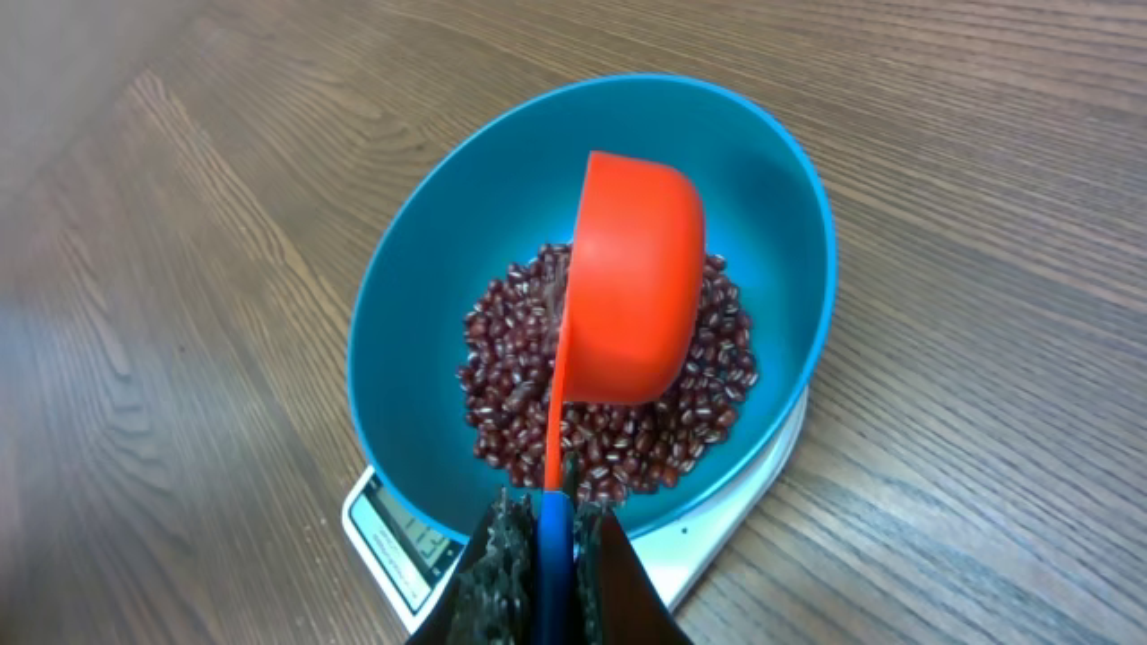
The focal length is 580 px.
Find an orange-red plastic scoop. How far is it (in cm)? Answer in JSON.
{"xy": [638, 235], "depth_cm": 13.9}
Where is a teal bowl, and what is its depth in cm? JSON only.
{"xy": [491, 206], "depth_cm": 25.4}
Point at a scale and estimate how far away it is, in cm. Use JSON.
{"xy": [407, 552], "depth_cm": 26.8}
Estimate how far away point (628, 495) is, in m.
0.210
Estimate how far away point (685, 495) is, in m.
0.196
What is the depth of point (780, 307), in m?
0.207
